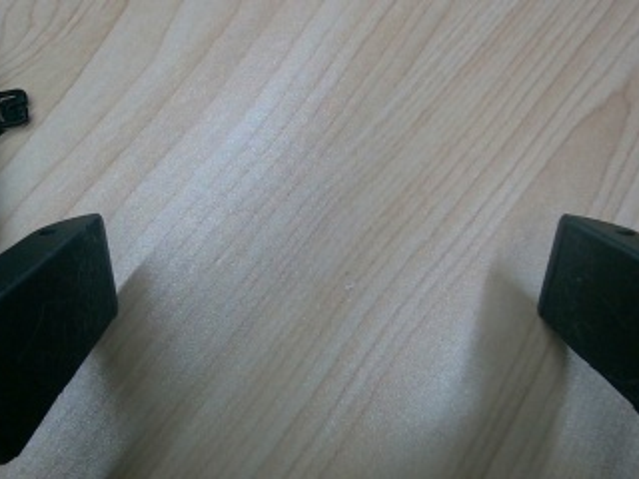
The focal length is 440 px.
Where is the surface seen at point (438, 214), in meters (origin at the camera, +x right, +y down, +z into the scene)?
(0.028, -0.006, 0.105)

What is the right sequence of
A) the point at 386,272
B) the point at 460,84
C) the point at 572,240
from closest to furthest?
the point at 572,240, the point at 386,272, the point at 460,84

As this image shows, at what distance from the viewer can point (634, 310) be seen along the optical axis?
6.8 cm

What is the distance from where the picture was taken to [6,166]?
0.343 ft

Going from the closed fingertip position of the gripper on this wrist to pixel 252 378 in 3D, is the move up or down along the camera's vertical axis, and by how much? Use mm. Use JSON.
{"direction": "down", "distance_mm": 27}

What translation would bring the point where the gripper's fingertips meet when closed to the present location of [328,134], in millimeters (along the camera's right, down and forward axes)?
(-2, -29, 1)

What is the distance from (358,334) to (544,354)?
0.040 m

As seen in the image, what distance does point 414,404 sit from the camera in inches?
3.49

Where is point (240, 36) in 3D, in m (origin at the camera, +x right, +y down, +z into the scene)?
(-0.023, -0.059, 0.125)

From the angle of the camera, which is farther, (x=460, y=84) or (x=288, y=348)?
(x=460, y=84)

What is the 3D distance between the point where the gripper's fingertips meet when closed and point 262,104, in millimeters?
43

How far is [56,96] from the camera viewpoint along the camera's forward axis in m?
0.113

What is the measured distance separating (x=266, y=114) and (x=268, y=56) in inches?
0.80

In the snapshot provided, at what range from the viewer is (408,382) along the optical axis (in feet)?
0.296

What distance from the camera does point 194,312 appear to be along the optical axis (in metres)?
0.093

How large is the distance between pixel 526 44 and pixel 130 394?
0.139m

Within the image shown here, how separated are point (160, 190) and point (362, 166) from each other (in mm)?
50

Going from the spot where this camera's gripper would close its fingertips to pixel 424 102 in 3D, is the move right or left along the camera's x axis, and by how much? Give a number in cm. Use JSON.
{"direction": "right", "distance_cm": 2.4}

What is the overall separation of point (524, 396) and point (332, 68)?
9.4 centimetres

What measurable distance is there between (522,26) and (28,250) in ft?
0.461

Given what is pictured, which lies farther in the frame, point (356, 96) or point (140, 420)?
point (356, 96)

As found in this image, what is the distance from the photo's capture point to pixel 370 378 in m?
0.090

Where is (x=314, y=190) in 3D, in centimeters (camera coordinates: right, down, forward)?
(-0.1, -1.2, 10.6)

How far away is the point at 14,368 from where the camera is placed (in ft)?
0.180

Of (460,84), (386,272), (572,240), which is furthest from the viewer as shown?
(460,84)

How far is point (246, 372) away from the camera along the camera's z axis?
0.293 feet

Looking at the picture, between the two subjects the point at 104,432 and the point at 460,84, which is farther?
the point at 460,84
